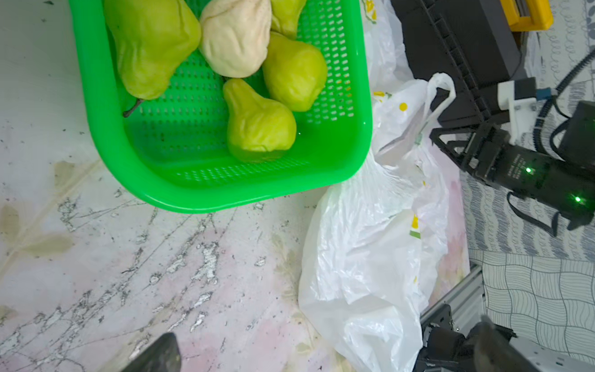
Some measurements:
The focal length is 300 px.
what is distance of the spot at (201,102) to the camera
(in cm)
33 cm
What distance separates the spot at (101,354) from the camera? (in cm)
27 cm
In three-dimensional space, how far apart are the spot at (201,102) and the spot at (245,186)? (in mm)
123 mm
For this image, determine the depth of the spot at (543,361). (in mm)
408 mm
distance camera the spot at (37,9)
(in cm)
25 cm
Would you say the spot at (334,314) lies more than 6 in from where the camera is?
yes
